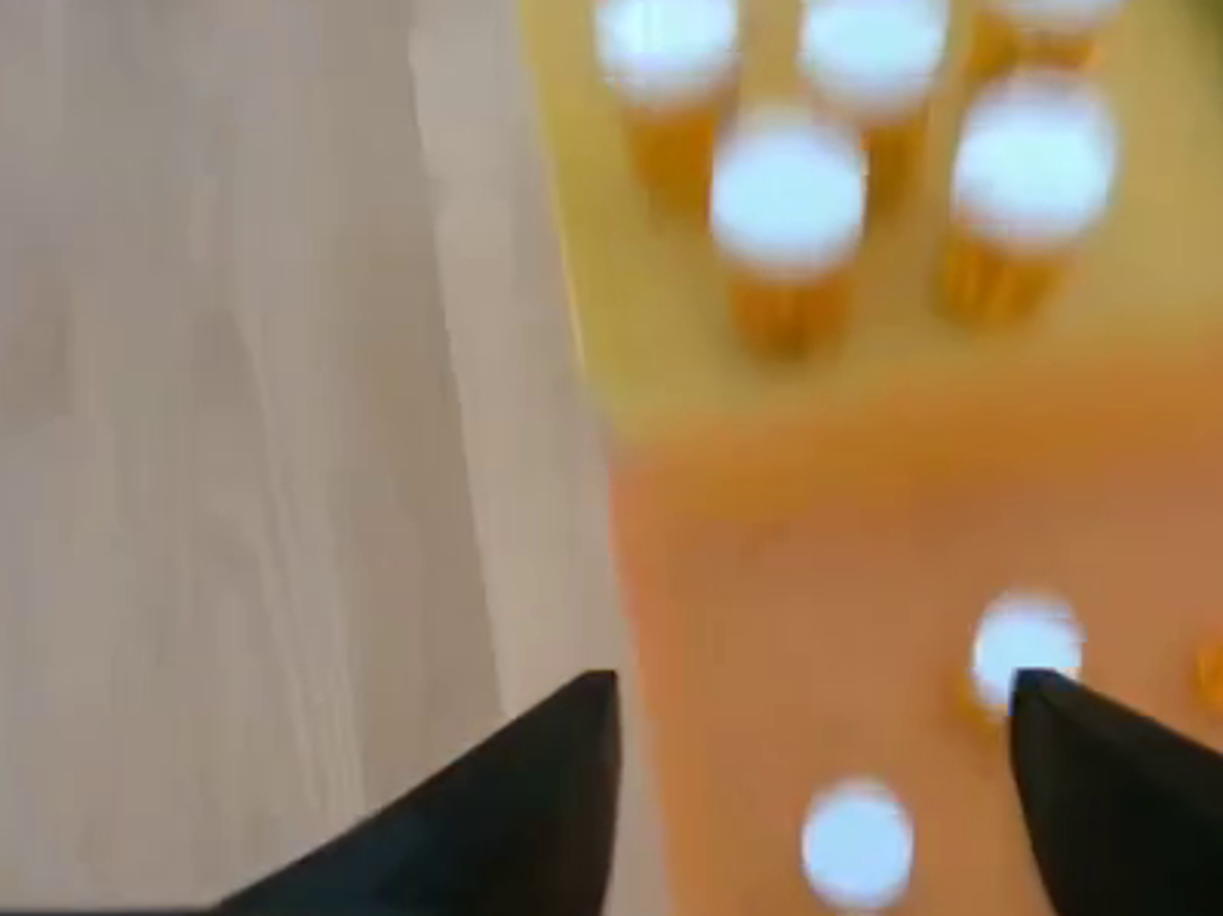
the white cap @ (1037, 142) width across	4 centimetres
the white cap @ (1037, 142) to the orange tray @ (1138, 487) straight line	11 centimetres
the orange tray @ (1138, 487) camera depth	31 centimetres
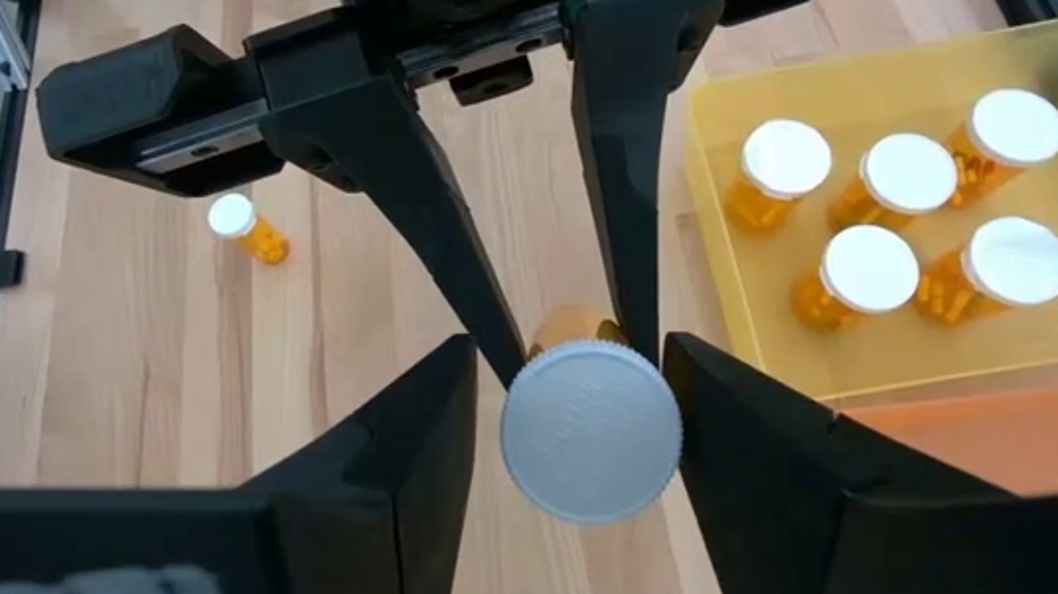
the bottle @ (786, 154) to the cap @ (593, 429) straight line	30 centimetres
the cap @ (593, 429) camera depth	9 centimetres
